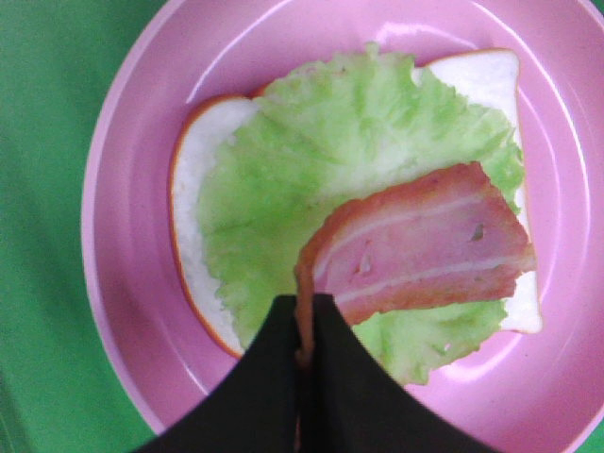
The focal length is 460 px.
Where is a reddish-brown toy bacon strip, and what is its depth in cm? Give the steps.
Location: (425, 244)
Edges: (384, 192), (420, 308)
Size in the image = sqrt((420 - 384)**2 + (308 - 192)**2) = 121 px
True size ~ 4.1 cm
Depth = focal length * true size / size in the image = 460 * 4.1 / 121 = 15.6 cm
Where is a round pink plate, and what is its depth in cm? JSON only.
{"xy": [124, 188], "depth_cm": 14.7}
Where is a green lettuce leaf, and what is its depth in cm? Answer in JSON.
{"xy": [311, 160], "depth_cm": 15.4}
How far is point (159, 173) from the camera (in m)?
0.155
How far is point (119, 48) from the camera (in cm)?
16.5
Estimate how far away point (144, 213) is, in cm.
15.2
